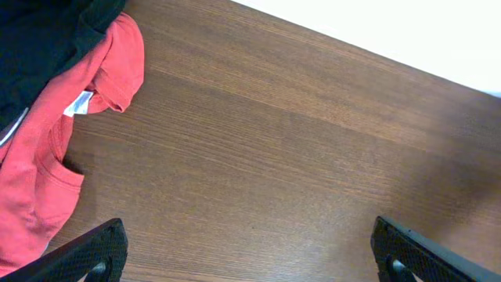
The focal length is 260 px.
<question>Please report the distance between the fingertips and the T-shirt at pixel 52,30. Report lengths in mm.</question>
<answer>331 millimetres</answer>
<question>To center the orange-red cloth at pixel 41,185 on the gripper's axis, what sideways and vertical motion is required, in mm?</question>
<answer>left: 223 millimetres, down: 87 millimetres</answer>
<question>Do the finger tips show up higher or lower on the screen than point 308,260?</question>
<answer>higher</answer>
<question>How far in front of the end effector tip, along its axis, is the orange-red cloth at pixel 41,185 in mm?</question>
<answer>148 millimetres</answer>
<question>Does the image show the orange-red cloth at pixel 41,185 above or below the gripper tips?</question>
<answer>above</answer>
